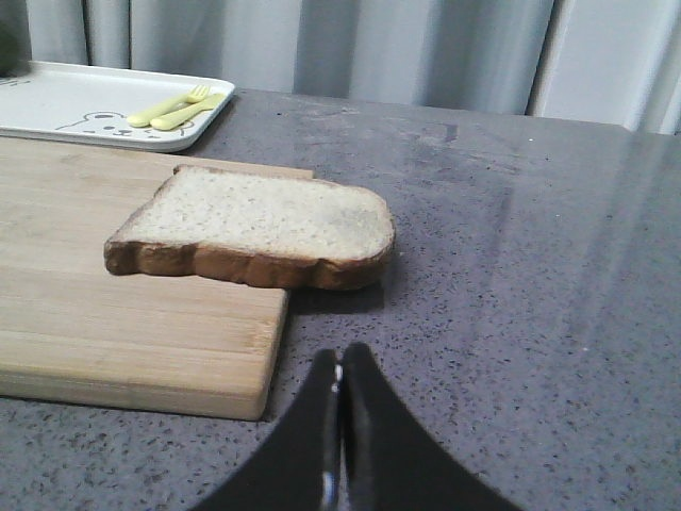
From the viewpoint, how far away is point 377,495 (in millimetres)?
62

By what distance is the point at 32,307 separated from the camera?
226 millimetres

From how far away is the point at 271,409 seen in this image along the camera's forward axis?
208 millimetres

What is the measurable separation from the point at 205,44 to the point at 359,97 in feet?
0.727

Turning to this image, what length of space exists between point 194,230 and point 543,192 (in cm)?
31.9

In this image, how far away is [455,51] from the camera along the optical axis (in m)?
0.702

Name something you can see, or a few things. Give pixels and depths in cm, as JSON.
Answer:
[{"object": "countertop", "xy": [511, 267], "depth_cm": 33.0}, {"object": "bread", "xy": [256, 224], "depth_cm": 28.0}]

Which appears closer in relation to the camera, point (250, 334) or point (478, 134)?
point (250, 334)

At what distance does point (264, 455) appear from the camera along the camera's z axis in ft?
0.241

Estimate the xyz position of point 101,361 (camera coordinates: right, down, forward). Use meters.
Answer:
(-0.089, 0.045, 0.201)

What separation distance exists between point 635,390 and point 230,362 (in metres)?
0.181

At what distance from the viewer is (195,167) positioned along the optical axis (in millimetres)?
341

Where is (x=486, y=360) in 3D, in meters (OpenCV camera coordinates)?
(0.071, 0.055, 0.248)

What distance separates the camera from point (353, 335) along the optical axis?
0.837 feet

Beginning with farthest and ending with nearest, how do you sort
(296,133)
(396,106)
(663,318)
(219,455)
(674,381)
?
1. (396,106)
2. (296,133)
3. (663,318)
4. (674,381)
5. (219,455)

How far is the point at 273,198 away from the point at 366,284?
81 millimetres

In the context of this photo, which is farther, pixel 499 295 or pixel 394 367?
pixel 499 295

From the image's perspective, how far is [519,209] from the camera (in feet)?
1.373
